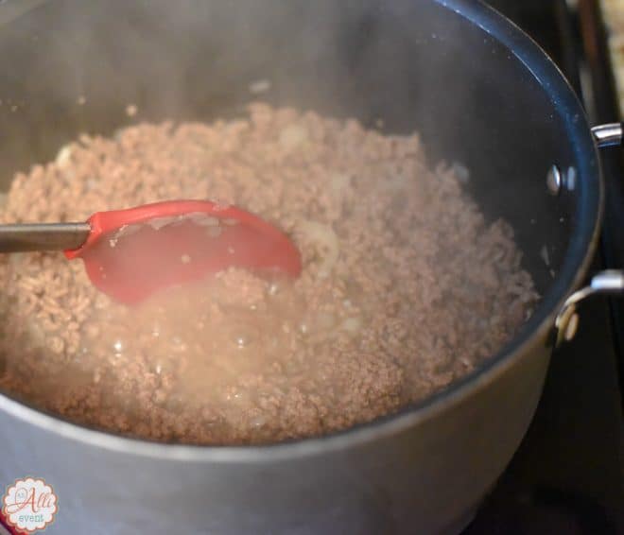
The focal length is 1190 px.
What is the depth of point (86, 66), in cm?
51.1
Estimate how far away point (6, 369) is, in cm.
47.0
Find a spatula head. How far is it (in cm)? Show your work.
Location: (179, 246)
Edges: (65, 253), (288, 240)
Apparent size = sqrt((288 - 65)**2 + (253 - 240)**2) = 223 px
True size ~ 8.9 cm
Distance from the camera = focal length * true size / apparent size = 1190 * 8.9 / 223 = 47.5 cm
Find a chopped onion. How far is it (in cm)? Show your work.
Location: (323, 244)
Edges: (313, 221), (331, 271)
Apparent size = sqrt((331 - 313)**2 + (271 - 221)**2) = 53 px
True size ~ 2.3 cm
Distance from the camera = focal length * true size / apparent size = 1190 * 2.3 / 53 = 51.6 cm
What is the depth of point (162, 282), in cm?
48.6
